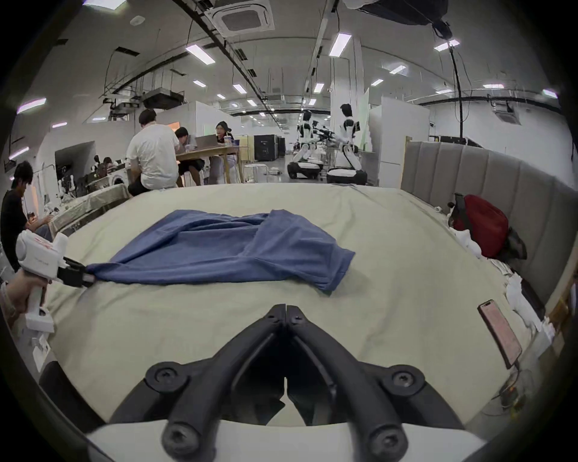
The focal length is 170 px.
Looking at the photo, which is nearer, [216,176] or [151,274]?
[151,274]

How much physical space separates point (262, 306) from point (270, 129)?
318.33 inches

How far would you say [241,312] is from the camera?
0.23 metres

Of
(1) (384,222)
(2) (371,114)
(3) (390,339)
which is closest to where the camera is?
(3) (390,339)

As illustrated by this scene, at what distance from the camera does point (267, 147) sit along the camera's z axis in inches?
272.15

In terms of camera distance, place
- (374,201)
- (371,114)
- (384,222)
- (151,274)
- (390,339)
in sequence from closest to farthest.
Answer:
(390,339)
(151,274)
(384,222)
(374,201)
(371,114)

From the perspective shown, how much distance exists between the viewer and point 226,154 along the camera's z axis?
168.6 cm

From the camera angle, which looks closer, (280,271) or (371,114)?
(280,271)

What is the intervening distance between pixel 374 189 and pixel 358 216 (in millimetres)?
518

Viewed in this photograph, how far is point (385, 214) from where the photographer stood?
0.57 m

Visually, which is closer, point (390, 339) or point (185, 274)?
point (390, 339)

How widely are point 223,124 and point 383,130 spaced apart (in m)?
2.57

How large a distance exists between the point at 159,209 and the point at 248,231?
0.58 meters

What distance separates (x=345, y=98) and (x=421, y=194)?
5535 millimetres

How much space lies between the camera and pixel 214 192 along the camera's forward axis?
0.86 metres

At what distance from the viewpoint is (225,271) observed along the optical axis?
28.8 centimetres

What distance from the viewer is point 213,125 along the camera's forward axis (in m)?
6.16

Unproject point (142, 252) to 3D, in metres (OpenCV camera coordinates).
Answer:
(-0.369, 0.054, 0.327)

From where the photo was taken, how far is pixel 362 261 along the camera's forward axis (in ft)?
1.09

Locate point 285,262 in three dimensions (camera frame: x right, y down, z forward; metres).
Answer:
(-0.005, 0.055, 0.298)

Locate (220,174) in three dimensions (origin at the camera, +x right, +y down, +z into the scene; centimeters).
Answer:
(-101.6, -83.4, 232.2)

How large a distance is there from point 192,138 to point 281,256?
2712mm

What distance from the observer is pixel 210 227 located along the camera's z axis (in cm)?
42.7
